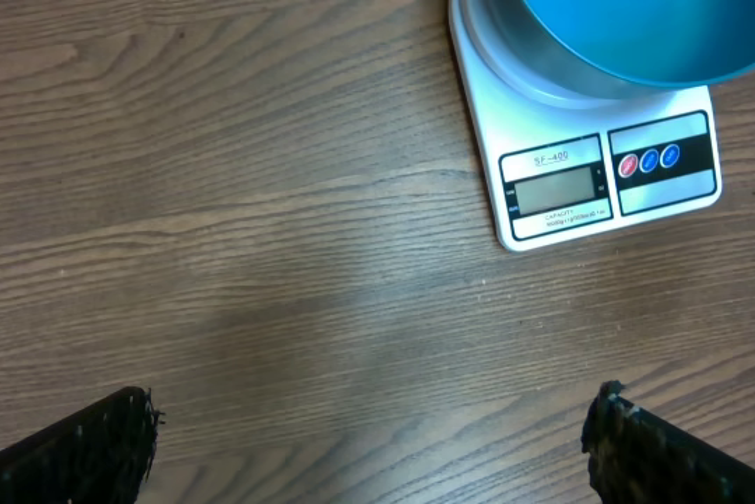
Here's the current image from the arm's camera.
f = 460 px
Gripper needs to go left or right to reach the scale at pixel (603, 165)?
right

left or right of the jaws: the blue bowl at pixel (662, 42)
right

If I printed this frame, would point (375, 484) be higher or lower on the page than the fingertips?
lower

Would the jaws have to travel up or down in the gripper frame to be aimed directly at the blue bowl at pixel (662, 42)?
up

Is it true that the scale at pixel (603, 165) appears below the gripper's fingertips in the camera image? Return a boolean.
false

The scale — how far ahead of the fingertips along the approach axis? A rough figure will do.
8 in

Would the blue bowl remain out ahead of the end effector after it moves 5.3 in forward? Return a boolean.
true

